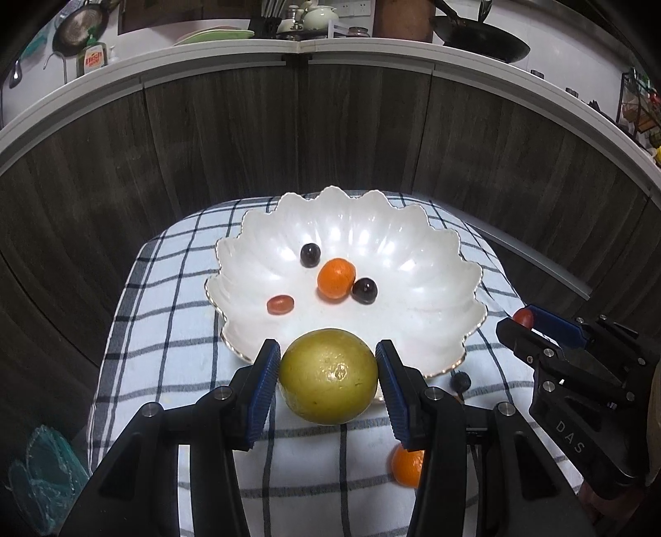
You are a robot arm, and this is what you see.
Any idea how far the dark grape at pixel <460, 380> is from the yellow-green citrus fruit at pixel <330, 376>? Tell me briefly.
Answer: Best guess: 186 mm.
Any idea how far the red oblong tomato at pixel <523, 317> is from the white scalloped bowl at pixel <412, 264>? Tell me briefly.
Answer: Best guess: 190 mm.
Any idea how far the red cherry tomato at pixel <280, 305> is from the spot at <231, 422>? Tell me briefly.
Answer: Best guess: 201 mm.
